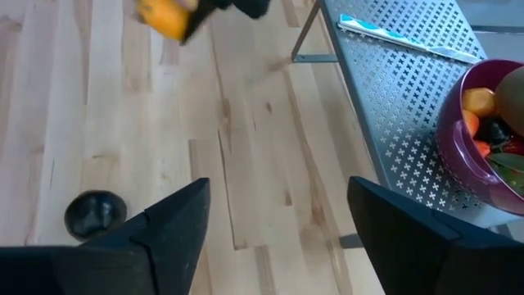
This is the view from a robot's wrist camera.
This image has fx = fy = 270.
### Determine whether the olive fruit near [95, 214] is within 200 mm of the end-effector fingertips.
no

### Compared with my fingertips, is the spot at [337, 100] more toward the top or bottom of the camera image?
top

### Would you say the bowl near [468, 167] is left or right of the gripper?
right

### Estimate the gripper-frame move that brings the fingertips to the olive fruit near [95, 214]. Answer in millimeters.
left by 186 / down by 111 / forward by 143

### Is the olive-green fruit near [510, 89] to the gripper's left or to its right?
right

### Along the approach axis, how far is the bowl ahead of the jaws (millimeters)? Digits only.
77

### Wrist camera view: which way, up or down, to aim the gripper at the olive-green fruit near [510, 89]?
up

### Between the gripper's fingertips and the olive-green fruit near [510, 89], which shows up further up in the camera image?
the olive-green fruit near [510, 89]

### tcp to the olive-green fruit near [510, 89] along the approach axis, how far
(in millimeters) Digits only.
130

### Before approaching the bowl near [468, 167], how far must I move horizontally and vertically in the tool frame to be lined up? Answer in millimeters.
right by 140 / down by 26

